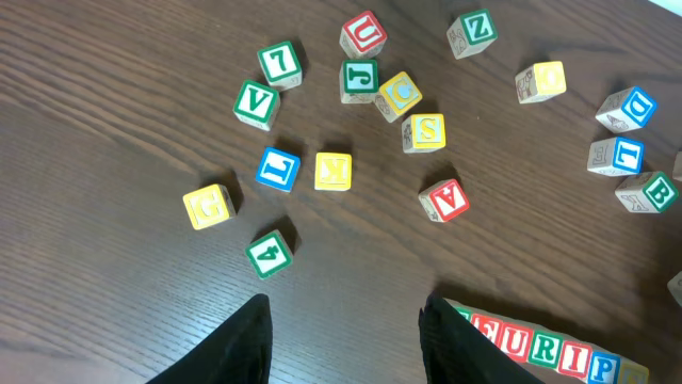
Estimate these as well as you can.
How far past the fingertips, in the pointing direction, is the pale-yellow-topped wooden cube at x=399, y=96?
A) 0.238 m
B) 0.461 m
A) 0.238 m
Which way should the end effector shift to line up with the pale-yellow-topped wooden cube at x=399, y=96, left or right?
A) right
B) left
A) right
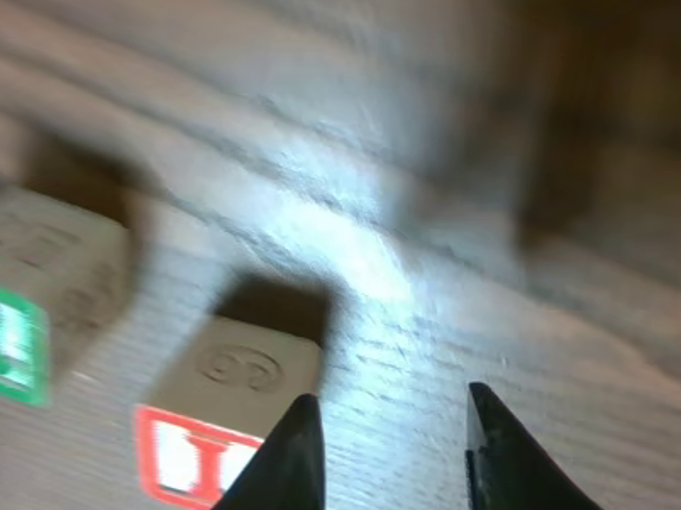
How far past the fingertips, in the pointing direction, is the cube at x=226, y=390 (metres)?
0.020 m
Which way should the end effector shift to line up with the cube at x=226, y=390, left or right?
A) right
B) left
B) left
